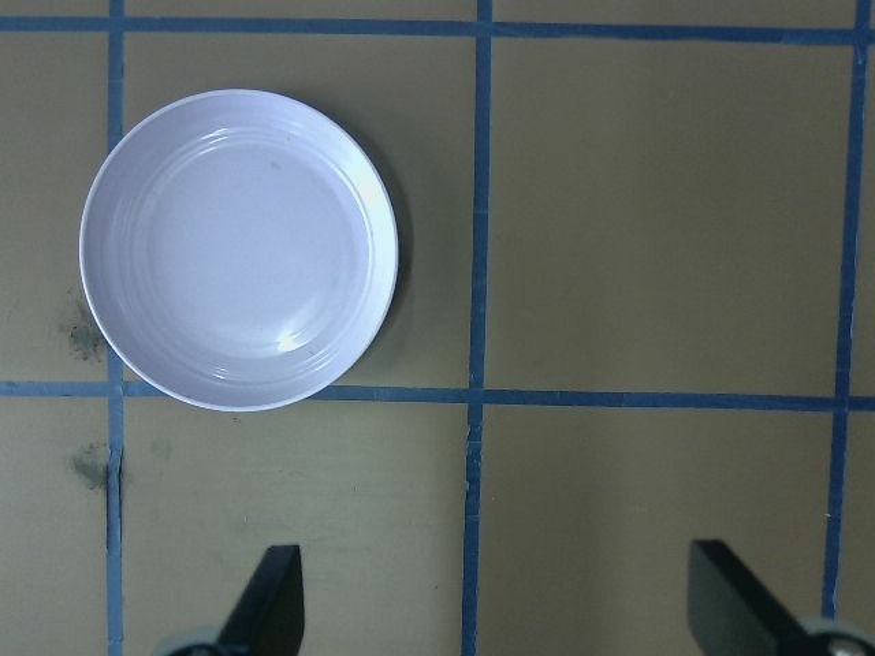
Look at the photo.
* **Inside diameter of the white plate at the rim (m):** 0.19 m
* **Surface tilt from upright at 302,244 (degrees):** 89 degrees
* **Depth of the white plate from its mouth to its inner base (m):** 0.02 m
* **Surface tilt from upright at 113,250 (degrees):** 56 degrees
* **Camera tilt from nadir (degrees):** 3 degrees
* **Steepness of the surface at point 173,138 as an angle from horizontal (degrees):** 40 degrees
